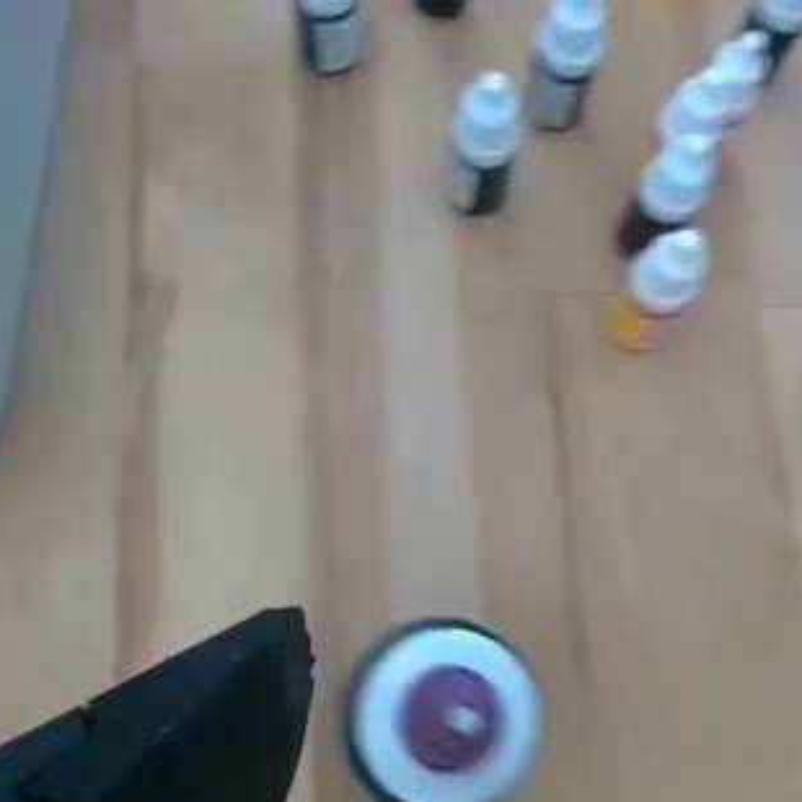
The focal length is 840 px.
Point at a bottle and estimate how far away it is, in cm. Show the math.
Pixel: (673, 262)
Edge pixels: (633, 265), (681, 308)
Apparent size = sqrt((681 - 633)^2 + (308 - 265)^2) = 64 px
True size ≈ 1.8 cm
Distance from the camera = focal length * true size / apparent size = 840 * 1.8 / 64 = 23.6 cm
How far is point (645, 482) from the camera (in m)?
0.25
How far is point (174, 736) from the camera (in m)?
0.07
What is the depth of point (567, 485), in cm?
24.6
